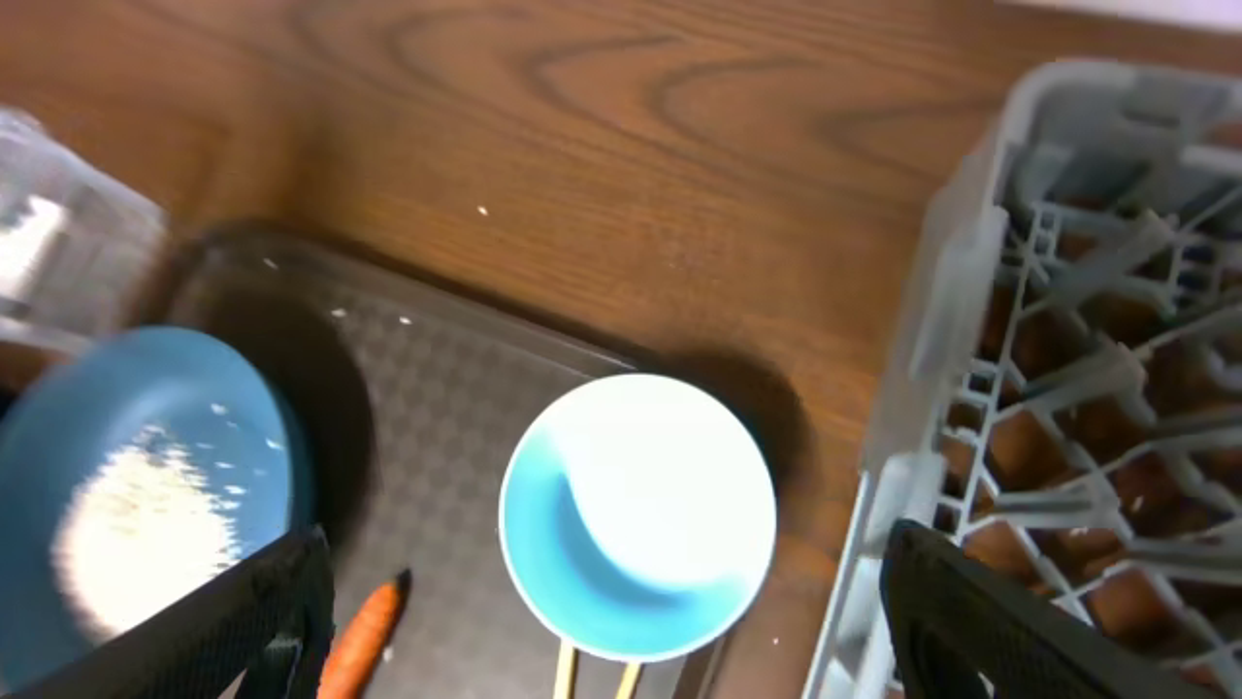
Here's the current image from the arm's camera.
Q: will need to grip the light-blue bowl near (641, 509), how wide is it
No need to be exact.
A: 0.12 metres
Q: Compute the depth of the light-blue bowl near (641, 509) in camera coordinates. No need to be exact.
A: 0.32 metres
